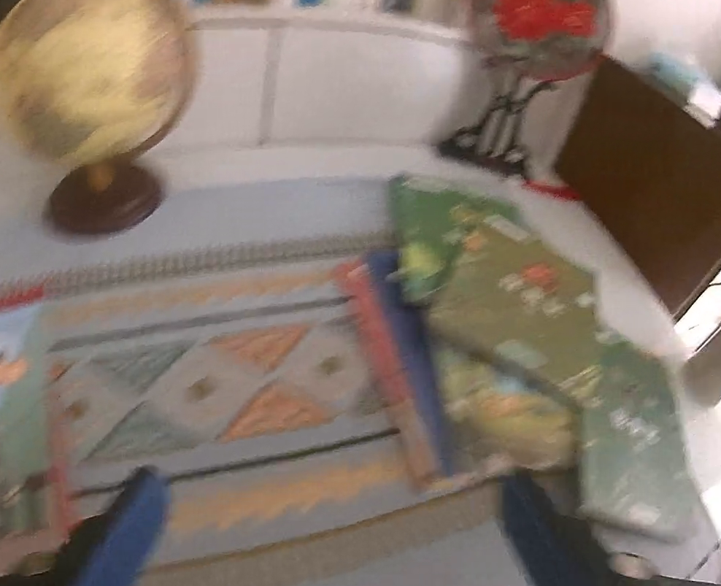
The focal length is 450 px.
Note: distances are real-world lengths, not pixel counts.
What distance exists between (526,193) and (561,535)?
24.32 inches

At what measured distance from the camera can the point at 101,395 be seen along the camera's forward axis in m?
0.282

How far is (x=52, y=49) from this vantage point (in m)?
0.234

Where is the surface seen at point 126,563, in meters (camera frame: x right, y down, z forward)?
(-0.049, 0.055, 0.072)

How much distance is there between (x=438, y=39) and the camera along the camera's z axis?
531 millimetres

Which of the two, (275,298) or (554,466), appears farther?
(275,298)

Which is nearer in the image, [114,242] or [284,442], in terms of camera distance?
[284,442]

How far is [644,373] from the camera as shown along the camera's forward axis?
1.357 feet

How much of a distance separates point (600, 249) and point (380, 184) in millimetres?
324

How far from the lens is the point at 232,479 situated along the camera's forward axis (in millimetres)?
265

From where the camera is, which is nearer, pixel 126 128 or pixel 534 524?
pixel 534 524

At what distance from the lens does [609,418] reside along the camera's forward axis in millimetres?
341

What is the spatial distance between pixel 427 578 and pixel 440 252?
0.294 m

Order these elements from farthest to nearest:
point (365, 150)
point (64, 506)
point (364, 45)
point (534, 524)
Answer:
point (365, 150)
point (364, 45)
point (64, 506)
point (534, 524)

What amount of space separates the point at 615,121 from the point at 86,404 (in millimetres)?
785

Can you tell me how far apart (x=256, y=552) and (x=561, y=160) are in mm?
776

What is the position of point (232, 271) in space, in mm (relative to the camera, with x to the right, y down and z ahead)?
(-115, -20, 393)

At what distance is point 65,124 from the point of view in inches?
10.86

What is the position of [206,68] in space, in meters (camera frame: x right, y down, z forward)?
(-0.175, -0.273, 0.464)

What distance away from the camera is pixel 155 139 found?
1.227ft

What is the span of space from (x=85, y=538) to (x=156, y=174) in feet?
1.557

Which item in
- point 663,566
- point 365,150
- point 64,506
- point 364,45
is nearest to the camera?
point 64,506

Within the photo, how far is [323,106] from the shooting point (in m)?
0.561
